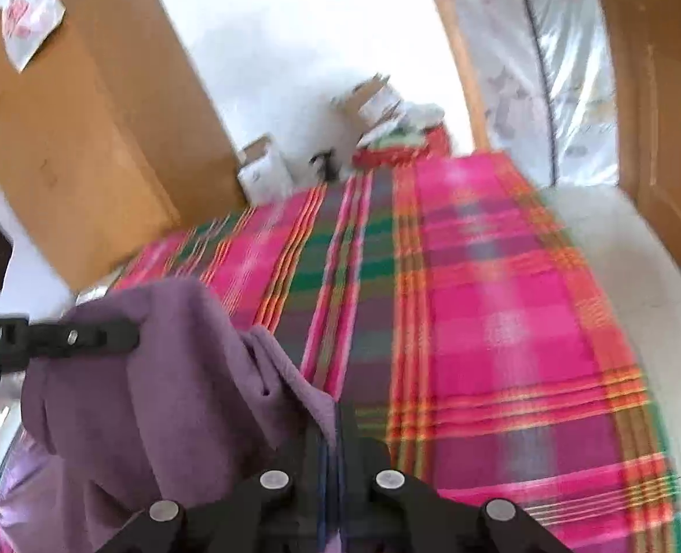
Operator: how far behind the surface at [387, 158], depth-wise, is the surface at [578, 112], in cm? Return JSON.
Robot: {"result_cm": 21.6}
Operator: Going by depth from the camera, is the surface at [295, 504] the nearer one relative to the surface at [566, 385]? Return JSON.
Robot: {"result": true}
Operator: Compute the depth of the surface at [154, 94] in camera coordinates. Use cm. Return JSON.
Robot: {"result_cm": 97.5}
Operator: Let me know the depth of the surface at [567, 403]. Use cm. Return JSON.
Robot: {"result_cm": 17.6}
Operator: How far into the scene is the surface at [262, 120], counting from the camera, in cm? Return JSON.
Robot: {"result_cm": 137.0}
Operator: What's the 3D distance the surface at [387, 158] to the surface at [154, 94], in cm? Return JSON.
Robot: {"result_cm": 82.6}
